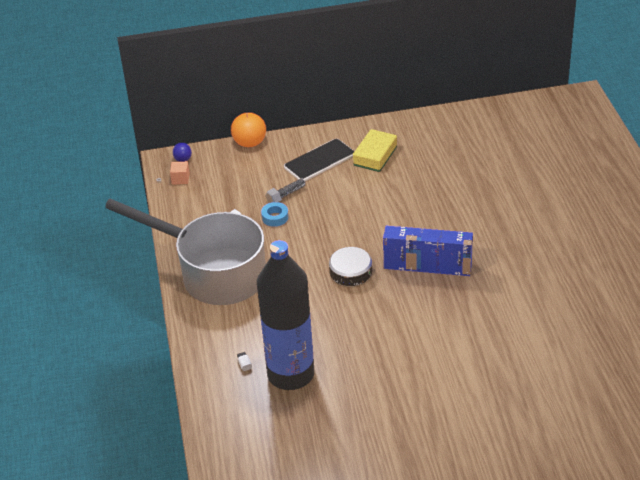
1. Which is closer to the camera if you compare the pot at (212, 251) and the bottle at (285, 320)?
the bottle
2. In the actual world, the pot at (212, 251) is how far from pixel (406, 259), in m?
0.40 m
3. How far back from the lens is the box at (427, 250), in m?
2.49 m
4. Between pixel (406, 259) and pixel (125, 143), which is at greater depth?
pixel (125, 143)
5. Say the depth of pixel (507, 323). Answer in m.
2.42 m
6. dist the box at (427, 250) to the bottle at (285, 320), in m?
0.41 m
